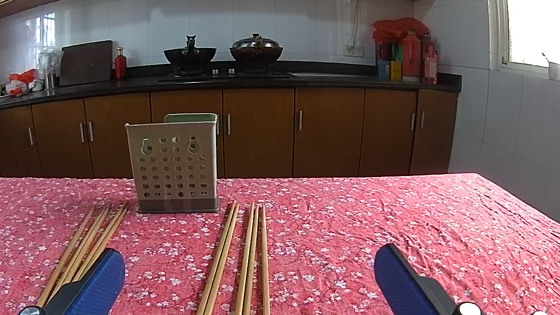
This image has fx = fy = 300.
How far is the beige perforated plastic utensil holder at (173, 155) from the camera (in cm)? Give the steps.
True size ≈ 12.9 cm
Opposite edges: (132, 164), (216, 162)
Size in the image = √((216 − 132)² + (164 − 162)²) = 84 px
Depth = focal length × true size / size in the image = 300 × 12.9 / 84 = 46.1 cm
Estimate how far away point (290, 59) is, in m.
2.07
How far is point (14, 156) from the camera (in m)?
1.48
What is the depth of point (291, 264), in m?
0.34
